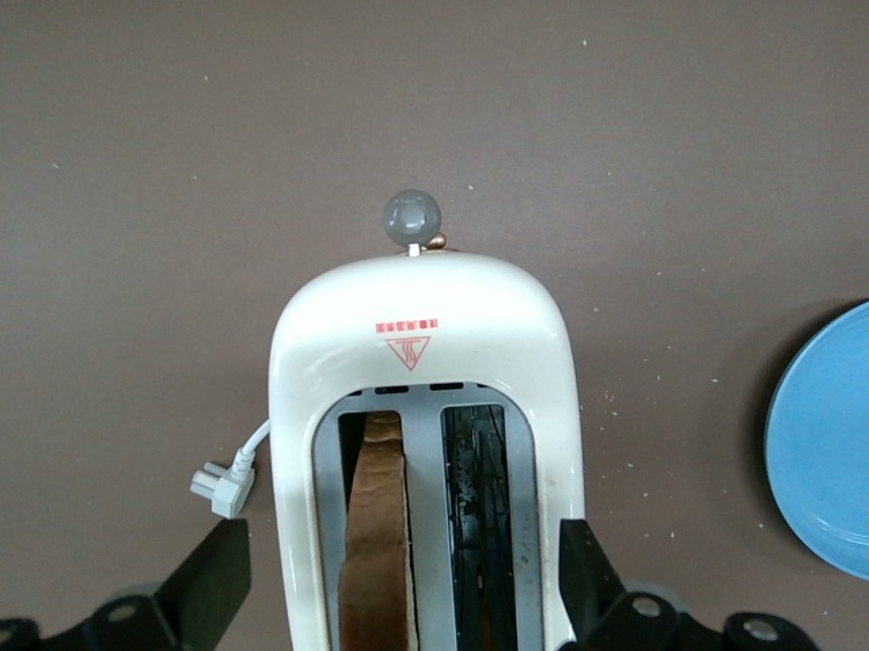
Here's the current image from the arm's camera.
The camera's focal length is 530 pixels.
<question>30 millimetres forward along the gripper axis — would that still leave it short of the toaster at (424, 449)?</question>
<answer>yes</answer>
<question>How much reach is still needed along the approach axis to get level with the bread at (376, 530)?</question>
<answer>0.5 centimetres</answer>
